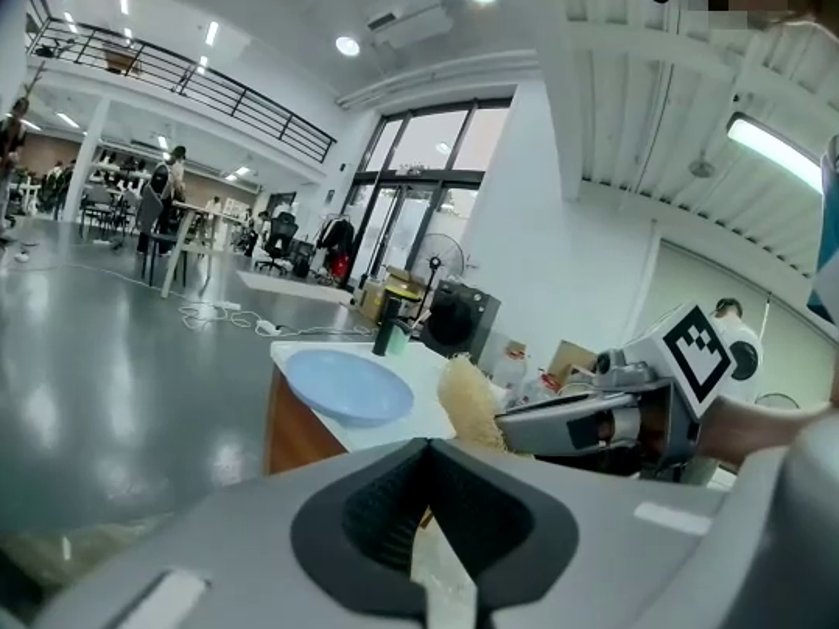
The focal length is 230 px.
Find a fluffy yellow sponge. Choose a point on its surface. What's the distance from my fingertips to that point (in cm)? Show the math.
Where the fingertips would meet: pixel (440, 436), depth ≈ 11.0 cm
Fluffy yellow sponge: pixel (469, 402), depth ≈ 15.4 cm
Ahead = object depth − fingertip depth = 15.4 − 11.0 = 4.4 cm
Right of the fingertips ≈ 2.3 cm
Down from the fingertips ≈ -0.3 cm
Straight-line distance = √(ahead² + right² + down²) = √(4.4² + 2.3² + (-0.3)²) = 5.0 cm
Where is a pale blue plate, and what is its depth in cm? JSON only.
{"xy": [341, 386], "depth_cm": 44.6}
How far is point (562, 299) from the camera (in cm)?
250.5
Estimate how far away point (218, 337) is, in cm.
120.9
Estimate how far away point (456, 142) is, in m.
3.530
